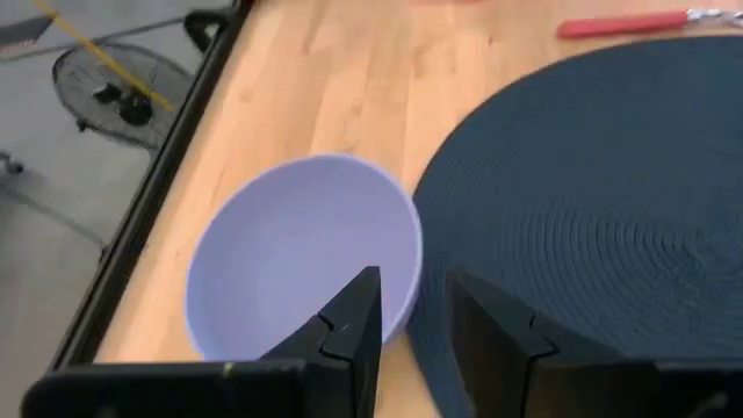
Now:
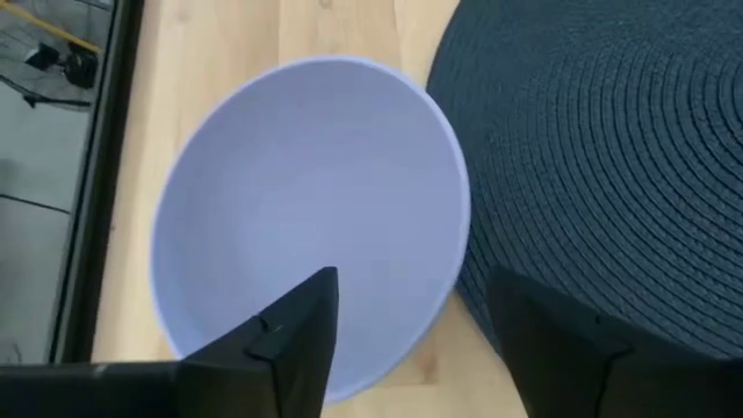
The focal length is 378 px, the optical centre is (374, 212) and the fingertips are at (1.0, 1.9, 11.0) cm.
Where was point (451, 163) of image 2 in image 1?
[412, 249]
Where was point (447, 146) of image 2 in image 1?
[413, 237]
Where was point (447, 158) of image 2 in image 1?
[411, 246]
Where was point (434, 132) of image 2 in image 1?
[407, 222]
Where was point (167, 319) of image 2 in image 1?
[196, 335]
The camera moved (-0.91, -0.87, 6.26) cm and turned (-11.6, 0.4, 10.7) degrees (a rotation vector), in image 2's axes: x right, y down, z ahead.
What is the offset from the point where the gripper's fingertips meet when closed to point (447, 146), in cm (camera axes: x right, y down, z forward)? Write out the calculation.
Same point in image 1: (413, 237)
Lens distortion: small
With the camera's turn undone = (413, 237) rotated by (11.6, -0.4, -10.7) degrees = (407, 153)
Shift in x = 407 - 447 = -40 px
Pixels from centre = 407 - 374 = 33 px
Depth = (focal length · move right - pixels from centre · move ahead) / shift = (378 · (-0.91) - 33 · 6.26) / (-40) = (-343.98 - 206.58) / (-40) = -550.56 / (-40) = 13.8 cm
Right of the camera = (x - centre x) · depth / focal length = (447 - 374) · 13.8 / 378 = 2.7 cm
Down from the camera = (y - centre y) · depth / focal length = (146 - 212) · 13.8 / 378 = -2.4 cm
From the fingertips = (right, down, depth) - fingertips = (2.7, -2.4, 13.8) - (1.0, 1.9, 11.0) = (1.7, -4.3, 2.8) cm
If I closed now, would that point be between the fingertips? no
